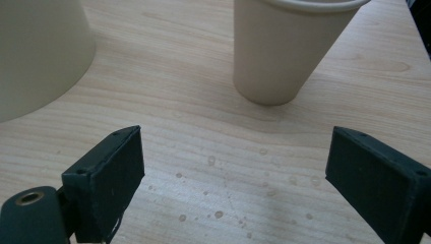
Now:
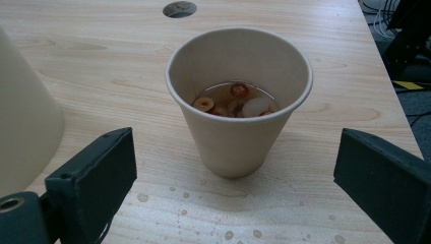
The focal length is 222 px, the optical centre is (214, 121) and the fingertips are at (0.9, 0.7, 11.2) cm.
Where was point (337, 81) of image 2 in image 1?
[369, 36]
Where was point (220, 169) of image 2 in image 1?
[256, 91]
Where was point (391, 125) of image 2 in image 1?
[421, 78]
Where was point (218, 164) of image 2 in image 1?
[256, 82]
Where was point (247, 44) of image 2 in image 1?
out of view
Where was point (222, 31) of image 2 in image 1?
out of view
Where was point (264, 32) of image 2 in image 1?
out of view
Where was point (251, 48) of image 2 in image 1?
out of view
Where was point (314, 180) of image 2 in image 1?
[345, 115]
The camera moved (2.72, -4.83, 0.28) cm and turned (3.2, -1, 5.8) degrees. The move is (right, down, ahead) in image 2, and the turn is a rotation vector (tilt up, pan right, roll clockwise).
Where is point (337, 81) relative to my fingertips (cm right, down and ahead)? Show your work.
Same point in image 1: (369, 36)
Lens distortion: small
Corrected for the turn = (369, 36) rotated by (-3.2, 1, -5.8) degrees = (363, 34)
Parallax in y = 34 - 81 = -47 px
Pixels from centre = 34 - 121 = -87 px
Depth = (focal length · move down - pixels from centre · move ahead) / parallax = (222 · (-4.83) - (-87) · 0.28) / (-47) = (-1072.26 - (-24.36)) / (-47) = -1047.9 / (-47) = 22.3 cm
Right of the camera ≈ 12.5 cm
Down from the camera ≈ -4.1 cm
From the fingertips = (right, down, depth) - fingertips = (12.5, -4.1, 22.3) - (0.9, 0.7, 11.2) = (11.6, -4.8, 11.1) cm
Between the fingers? no
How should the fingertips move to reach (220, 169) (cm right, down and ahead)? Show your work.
Same point in image 1: (256, 91)
Lens distortion: small
Corrected for the turn = (256, 91) rotated by (-3.2, 1, -5.8) degrees = (257, 99)
Parallax in y = 99 - 169 = -70 px
Pixels from centre = 99 - 121 = -22 px
Depth = (focal length · move down - pixels from centre · move ahead) / parallax = (222 · (-4.83) - (-22) · 0.28) / (-70) = (-1072.26 - (-6.16)) / (-70) = -1066.1 / (-70) = 15.2 cm
Right of the camera = (x - centre x) · depth / focal length = (220 - 214) · 15.2 / 222 = 0.4 cm
Down from the camera = (y - centre y) · depth / focal length = (169 - 121) · 15.2 / 222 = 3.3 cm
From the fingertips = (right, down, depth) - fingertips = (0.4, 3.3, 15.2) - (0.9, 0.7, 11.2) = (-0.5, 2.6, 4.0) cm
Between the fingers? no
